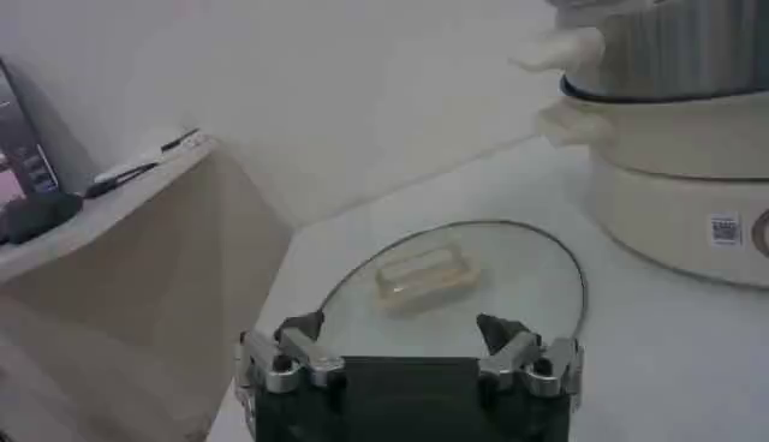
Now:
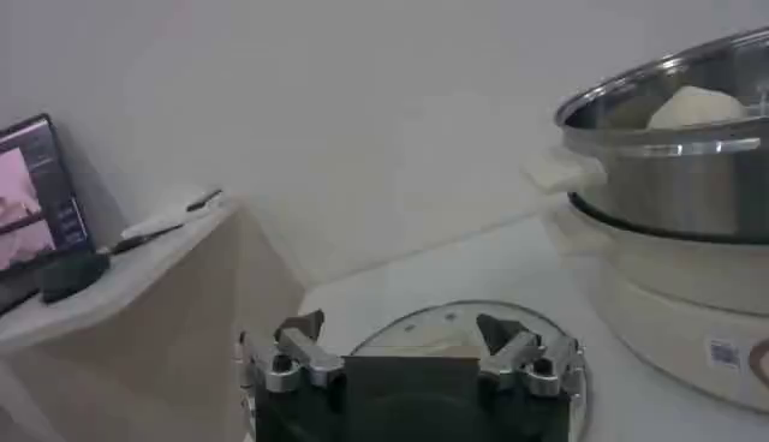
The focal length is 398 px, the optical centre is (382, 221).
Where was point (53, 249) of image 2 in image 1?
[24, 199]
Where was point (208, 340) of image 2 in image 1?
[199, 289]
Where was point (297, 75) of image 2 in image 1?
out of view
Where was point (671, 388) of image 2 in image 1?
[668, 279]
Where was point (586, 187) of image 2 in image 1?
[582, 64]
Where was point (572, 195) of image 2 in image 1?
[565, 86]
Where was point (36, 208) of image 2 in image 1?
[1, 158]
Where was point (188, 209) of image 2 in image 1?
[162, 149]
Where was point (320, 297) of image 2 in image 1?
[308, 238]
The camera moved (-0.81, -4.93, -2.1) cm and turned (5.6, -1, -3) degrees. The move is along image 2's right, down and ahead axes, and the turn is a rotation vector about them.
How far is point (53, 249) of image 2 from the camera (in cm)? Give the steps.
In image 1: (24, 199)
Lens distortion: small
Corrected for the turn = (24, 199) rotated by (-5.6, 1, 3) degrees = (38, 220)
Disparity in y = 220 - 249 = -29 px
Pixels from centre = 220 - 221 = -1 px
Depth = (focal length * move down - pixels from centre * move ahead) / disparity = (398 * (-4.93) - (-1) * (-2.1)) / (-29) = (-1962.14 - 2.1) / (-29) = -1964.24 / (-29) = 67.7 cm
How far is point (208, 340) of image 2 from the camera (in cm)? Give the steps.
In image 1: (199, 289)
Lens distortion: small
Corrected for the turn = (199, 289) rotated by (-5.6, 1, 3) degrees = (199, 319)
Disparity in y = 319 - 340 = -21 px
Pixels from centre = 319 - 221 = 98 px
Depth = (focal length * move down - pixels from centre * move ahead) / disparity = (398 * (-4.93) - 98 * (-2.1)) / (-21) = (-1962.14 - (-205.8)) / (-21) = -1756.34 / (-21) = 83.6 cm
